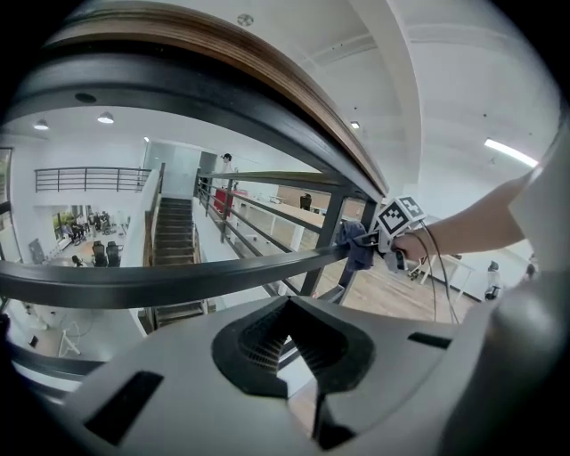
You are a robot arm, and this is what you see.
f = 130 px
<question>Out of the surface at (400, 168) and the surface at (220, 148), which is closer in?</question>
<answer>The surface at (400, 168)</answer>
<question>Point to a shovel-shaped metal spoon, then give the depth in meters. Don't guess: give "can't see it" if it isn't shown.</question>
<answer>can't see it</answer>
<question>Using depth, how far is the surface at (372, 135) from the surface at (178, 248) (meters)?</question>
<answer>6.66 metres</answer>
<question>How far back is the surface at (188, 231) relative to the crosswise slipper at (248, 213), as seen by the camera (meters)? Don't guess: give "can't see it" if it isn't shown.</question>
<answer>can't see it</answer>
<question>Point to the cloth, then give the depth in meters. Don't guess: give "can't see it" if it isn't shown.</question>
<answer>(359, 247), 0.36 metres</answer>
